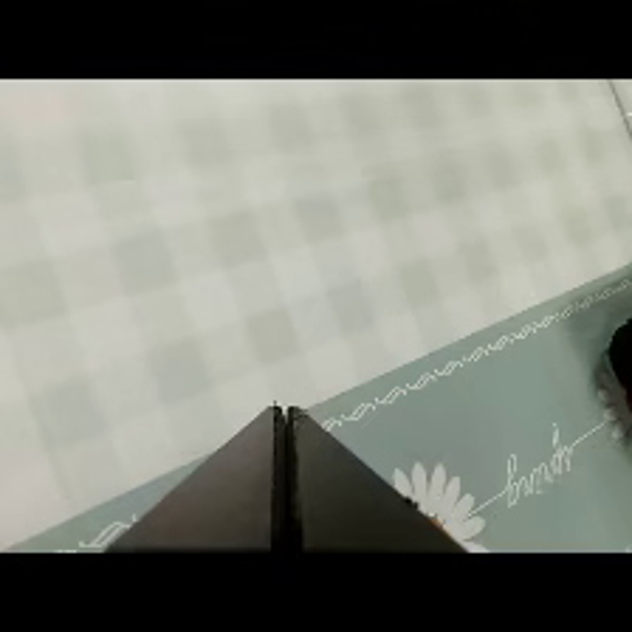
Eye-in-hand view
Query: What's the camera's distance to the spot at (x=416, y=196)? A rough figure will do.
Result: 59 centimeters
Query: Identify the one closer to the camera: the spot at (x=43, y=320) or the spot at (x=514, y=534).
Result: the spot at (x=43, y=320)
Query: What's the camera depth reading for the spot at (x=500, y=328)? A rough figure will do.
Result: 61 centimeters
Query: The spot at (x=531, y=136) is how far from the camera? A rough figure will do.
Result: 69 centimeters
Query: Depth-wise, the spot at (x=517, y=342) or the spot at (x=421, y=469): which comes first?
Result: the spot at (x=421, y=469)
